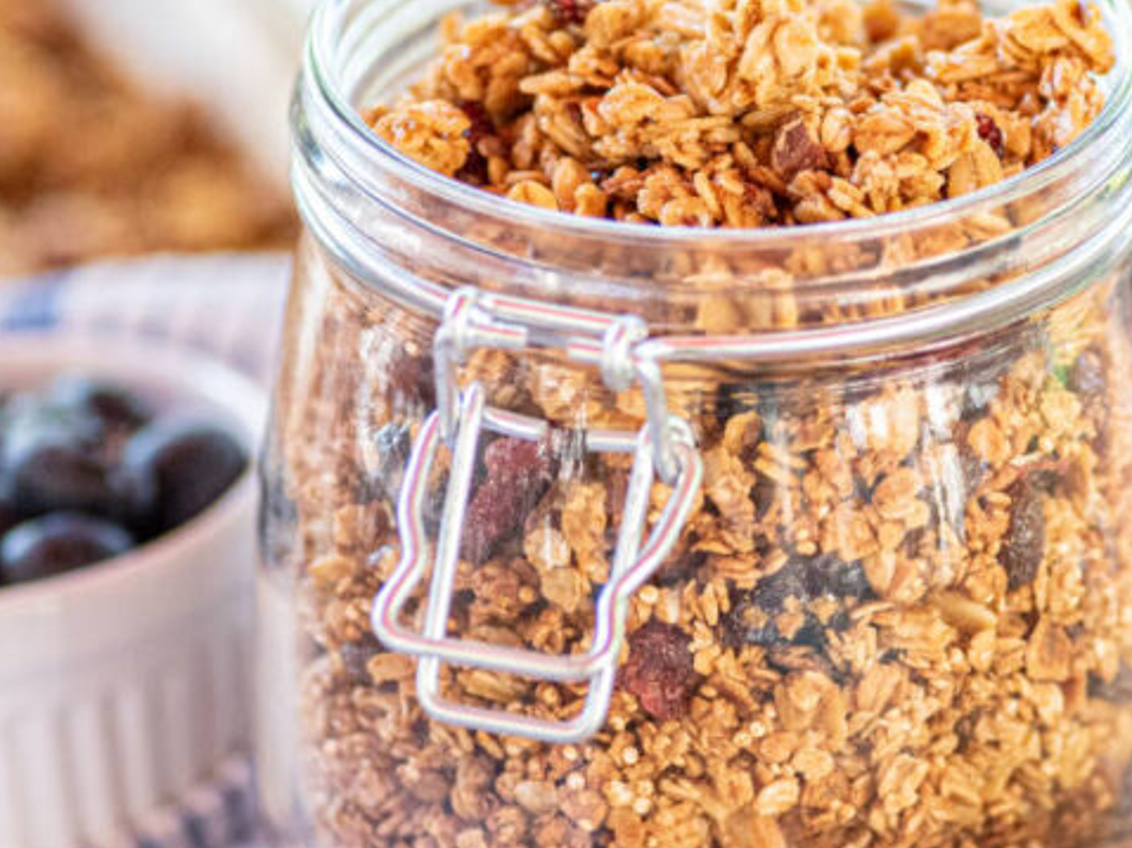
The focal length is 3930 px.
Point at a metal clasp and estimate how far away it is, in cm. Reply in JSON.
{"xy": [462, 444], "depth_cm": 44.0}
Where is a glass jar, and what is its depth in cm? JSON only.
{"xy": [735, 576], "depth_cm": 44.2}
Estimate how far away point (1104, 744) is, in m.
0.476
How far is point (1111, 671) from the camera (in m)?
0.475
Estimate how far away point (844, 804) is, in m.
0.451
